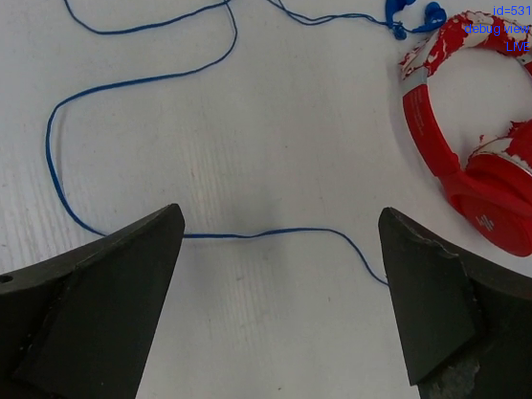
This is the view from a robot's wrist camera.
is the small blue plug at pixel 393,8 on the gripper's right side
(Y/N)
Y

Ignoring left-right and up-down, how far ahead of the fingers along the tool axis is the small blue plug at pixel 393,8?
0.210 m

